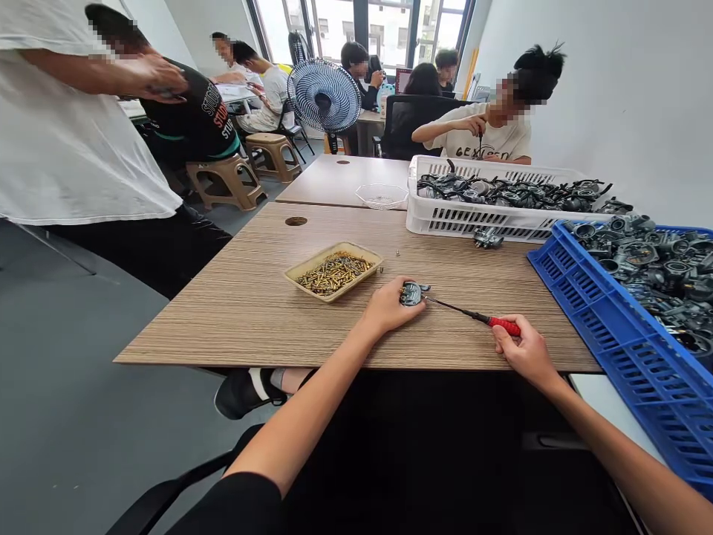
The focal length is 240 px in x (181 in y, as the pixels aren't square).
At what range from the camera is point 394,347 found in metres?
0.40

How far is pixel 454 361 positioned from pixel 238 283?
1.512 ft

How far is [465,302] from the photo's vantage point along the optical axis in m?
0.46

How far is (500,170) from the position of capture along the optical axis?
79.9 cm

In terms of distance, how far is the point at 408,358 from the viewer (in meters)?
0.38

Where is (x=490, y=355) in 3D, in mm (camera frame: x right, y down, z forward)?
(229, 199, 369)

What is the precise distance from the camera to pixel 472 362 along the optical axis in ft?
1.19

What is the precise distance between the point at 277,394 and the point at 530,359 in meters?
0.47

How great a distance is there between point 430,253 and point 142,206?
0.81m

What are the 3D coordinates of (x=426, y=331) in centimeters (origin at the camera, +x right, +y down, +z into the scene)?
(12.8, 15.2, 41.0)

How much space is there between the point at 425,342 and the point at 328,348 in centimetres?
16.3

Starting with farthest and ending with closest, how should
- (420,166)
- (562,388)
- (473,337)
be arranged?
1. (420,166)
2. (473,337)
3. (562,388)

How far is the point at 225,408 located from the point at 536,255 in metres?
0.78

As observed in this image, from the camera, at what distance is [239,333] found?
445 mm

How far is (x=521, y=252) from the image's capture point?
1.963 feet

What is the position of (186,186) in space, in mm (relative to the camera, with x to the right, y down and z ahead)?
(-1315, -855, 2197)

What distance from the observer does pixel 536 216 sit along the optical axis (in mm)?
525

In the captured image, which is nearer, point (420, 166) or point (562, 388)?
point (562, 388)

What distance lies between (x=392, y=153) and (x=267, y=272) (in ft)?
5.33

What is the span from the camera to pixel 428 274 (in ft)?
1.78

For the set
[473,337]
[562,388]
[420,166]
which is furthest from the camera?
[420,166]
